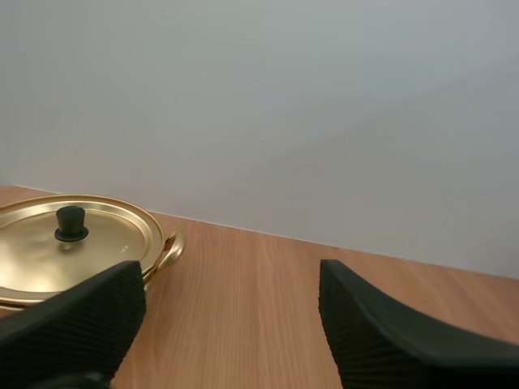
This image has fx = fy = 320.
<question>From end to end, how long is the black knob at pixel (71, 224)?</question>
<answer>3.0 cm.</answer>
